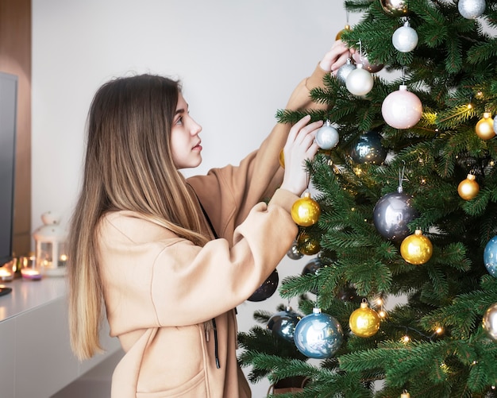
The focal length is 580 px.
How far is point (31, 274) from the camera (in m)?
2.479
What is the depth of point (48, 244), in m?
2.594
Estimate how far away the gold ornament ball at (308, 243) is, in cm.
115.4
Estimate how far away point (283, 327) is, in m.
1.274
